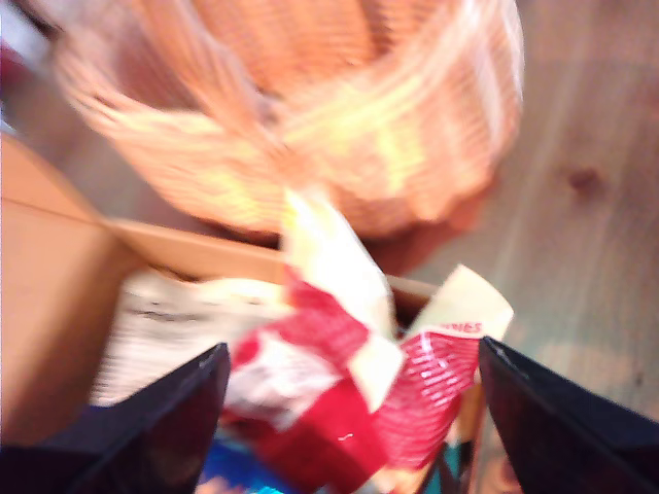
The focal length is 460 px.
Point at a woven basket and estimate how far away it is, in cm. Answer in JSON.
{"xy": [383, 102], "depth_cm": 17.3}
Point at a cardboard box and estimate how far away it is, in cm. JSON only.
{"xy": [69, 257], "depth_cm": 23.8}
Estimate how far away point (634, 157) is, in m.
0.27
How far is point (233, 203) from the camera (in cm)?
22.5
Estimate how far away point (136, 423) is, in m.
0.09
